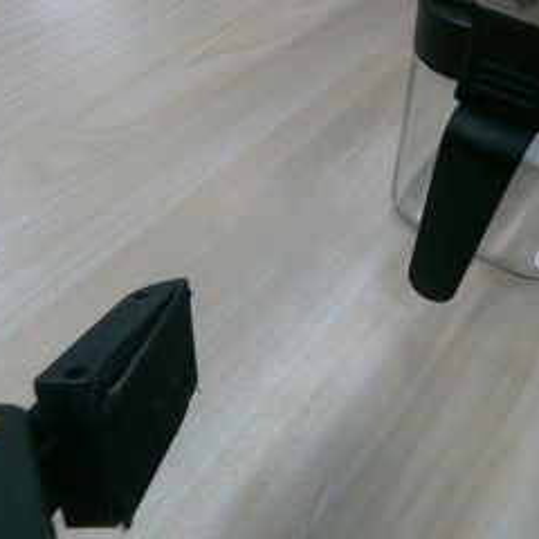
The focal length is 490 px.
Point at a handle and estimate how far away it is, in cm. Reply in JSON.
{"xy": [486, 140], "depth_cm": 11.3}
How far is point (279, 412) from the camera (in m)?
0.145
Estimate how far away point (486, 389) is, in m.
0.152
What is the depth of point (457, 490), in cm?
13.4
